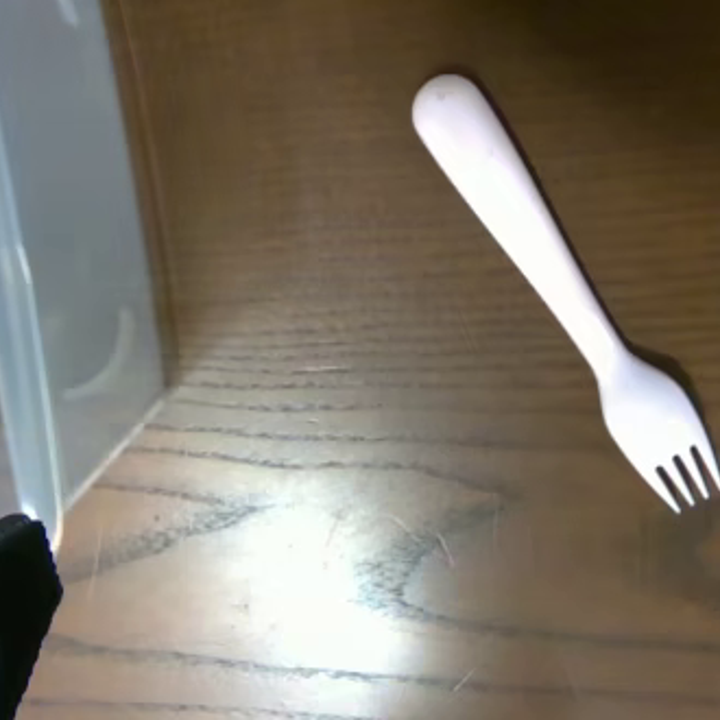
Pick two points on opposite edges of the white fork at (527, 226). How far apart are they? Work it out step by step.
Physical size ≈ 15.7 cm
Edge pixels: (433, 78), (698, 492)
Apparent size = √((698 − 433)² + (492 − 78)²) = 492 px
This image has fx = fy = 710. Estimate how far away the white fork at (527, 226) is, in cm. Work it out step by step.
Distance = focal length × physical size / apparent size = 710 × 15.7 / 492 = 22.7 cm
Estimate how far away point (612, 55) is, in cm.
21.0
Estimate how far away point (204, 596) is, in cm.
25.2
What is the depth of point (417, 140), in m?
0.218
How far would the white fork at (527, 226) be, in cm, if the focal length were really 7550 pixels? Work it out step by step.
Distance = focal length × physical size / apparent size = 7550 × 15.7 / 492 = 240.9 cm
